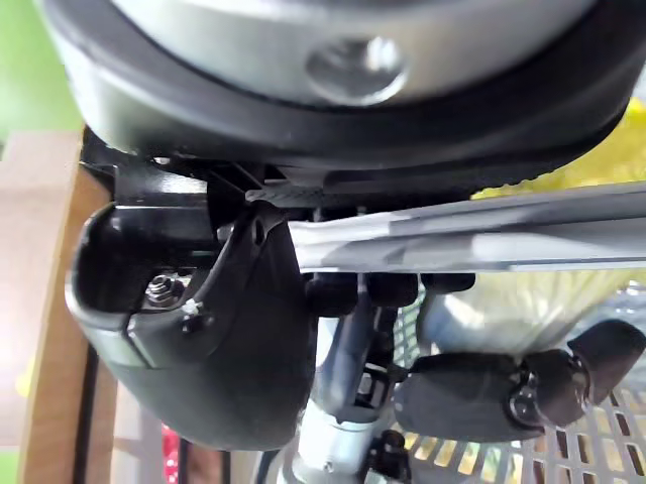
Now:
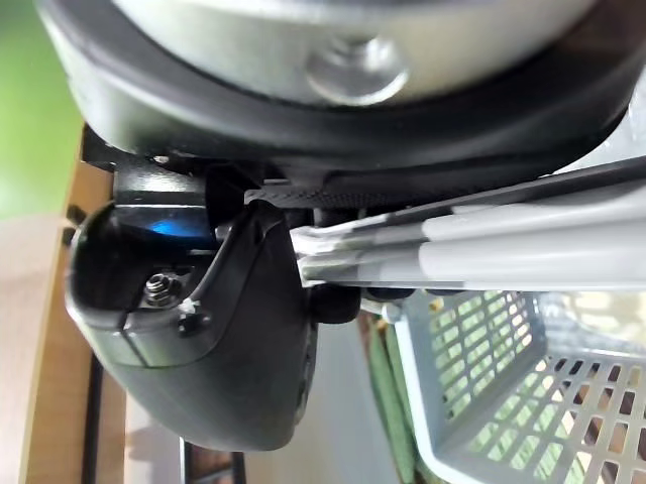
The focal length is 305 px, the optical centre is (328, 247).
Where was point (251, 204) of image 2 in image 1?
on the gripper
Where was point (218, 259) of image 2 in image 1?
on the gripper
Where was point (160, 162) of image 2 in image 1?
on the gripper
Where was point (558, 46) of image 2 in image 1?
on the gripper
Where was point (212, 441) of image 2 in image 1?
on the gripper
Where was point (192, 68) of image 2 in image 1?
on the gripper
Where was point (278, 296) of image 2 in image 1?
on the gripper
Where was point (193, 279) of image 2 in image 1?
on the gripper
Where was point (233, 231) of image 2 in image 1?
on the gripper
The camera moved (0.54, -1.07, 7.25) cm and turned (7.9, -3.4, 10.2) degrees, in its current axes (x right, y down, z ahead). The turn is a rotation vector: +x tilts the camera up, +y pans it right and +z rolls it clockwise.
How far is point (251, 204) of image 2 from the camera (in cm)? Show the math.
Match in image 1: it moves with the camera, so can't triangulate
Depth by eye ≈ 6.5 cm
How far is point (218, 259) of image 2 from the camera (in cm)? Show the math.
Match in image 1: it moves with the camera, so can't triangulate
Depth by eye ≈ 5.4 cm
